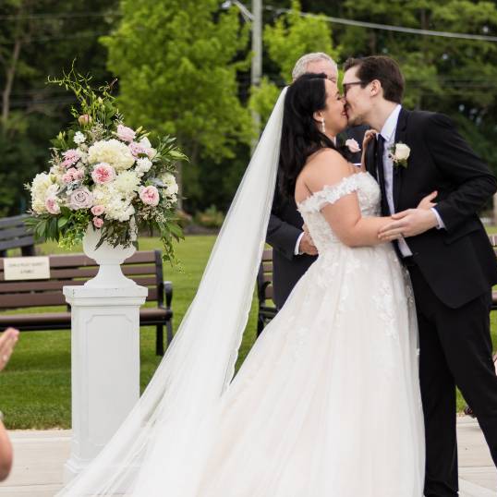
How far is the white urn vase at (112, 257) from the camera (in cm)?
988.2
